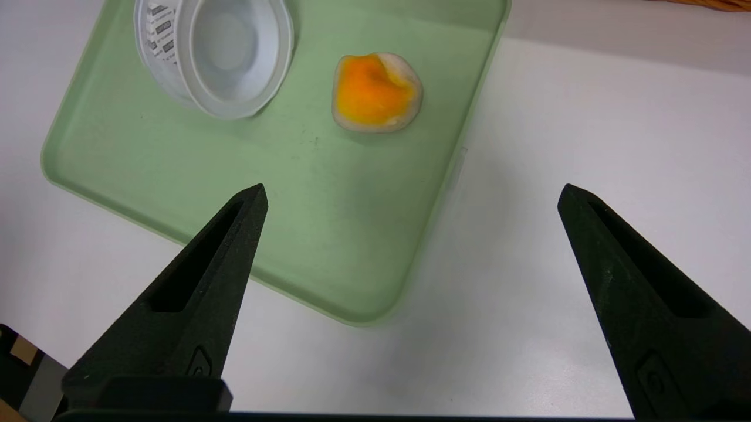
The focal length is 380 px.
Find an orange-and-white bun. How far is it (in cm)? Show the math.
Pixel: (376, 81)
Edge pixels: (333, 92), (422, 92)
Size in pixels = 422 - 333 = 89 px
Physical size ≈ 6.0 cm
Depth = focal length × physical size / size in pixels = 380 × 6.0 / 89 = 25.6 cm
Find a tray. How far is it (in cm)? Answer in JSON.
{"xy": [155, 160], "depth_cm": 33.7}
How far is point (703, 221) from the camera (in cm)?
21.7
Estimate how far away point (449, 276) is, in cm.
25.1
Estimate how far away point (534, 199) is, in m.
0.24
